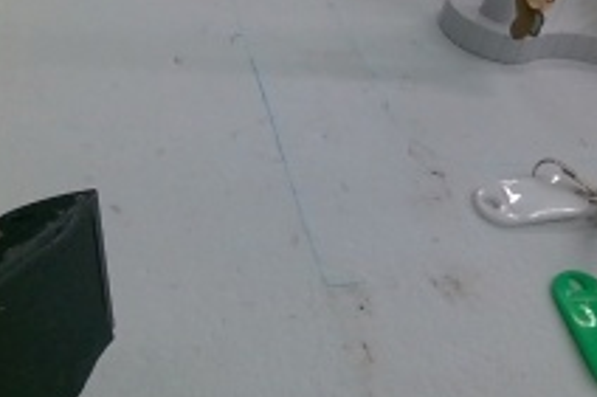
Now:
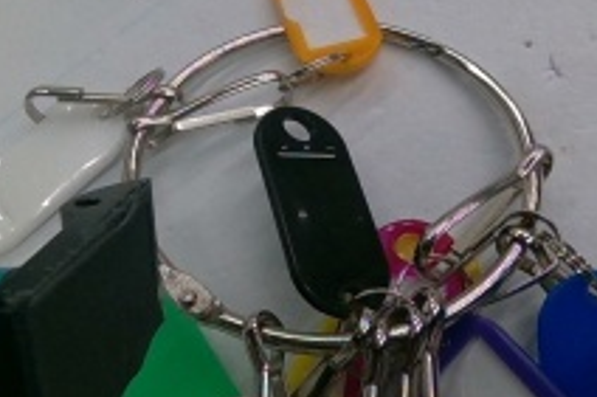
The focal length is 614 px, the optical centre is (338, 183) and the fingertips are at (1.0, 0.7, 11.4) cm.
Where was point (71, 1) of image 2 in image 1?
[550, 131]
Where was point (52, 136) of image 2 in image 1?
[542, 186]
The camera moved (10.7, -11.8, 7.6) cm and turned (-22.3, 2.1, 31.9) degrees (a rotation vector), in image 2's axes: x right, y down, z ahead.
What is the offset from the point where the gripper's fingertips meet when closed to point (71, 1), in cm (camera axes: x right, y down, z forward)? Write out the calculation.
Same point in image 1: (550, 131)
Lens distortion: small
With the camera's turn undone = (550, 131) rotated by (22.3, -2.1, -31.9) degrees = (417, -237)
Parallax in x = 417 - 71 = 346 px
Pixels from centre = 417 - 338 = 79 px
Depth = (focal length × move right - pixels from centre × move ahead) / parallax = (614 × 10.7 - 79 × 7.6) / 346 = (6569.8 - 600.4) / 346 = 5969.4 / 346 = 17.3 cm
Right of the camera = (x - centre x) × depth / focal length = (71 - 338) × 17.3 / 614 = -7.5 cm
Down from the camera = (y - centre y) × depth / focal length = (1 - 183) × 17.3 / 614 = -5.1 cm
From the fingertips = (right, down, depth) - fingertips = (-7.5, -5.1, 17.3) - (1.0, 0.7, 11.4) = (-8.5, -5.8, 5.9) cm
Would closing now pinch that exact spot? no
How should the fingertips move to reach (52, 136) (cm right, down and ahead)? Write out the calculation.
Same point in image 1: (542, 186)
Lens distortion: small
With the camera's turn undone = (542, 186) rotated by (22.3, -2.1, -31.9) degrees = (438, -170)
Parallax in x = 438 - 52 = 386 px
Pixels from centre = 438 - 338 = 100 px
Depth = (focal length × move right - pixels from centre × move ahead) / parallax = (614 × 10.7 - 100 × 7.6) / 386 = (6569.8 - 760) / 386 = 5809.8 / 386 = 15.1 cm
Right of the camera = (x - centre x) × depth / focal length = (52 - 338) × 15.1 / 614 = -7.0 cm
Down from the camera = (y - centre y) × depth / focal length = (136 - 183) × 15.1 / 614 = -1.2 cm
From the fingertips = (right, down, depth) - fingertips = (-7.0, -1.2, 15.1) - (1.0, 0.7, 11.4) = (-8.0, -1.9, 3.7) cm
Would closing now pinch that exact spot? no
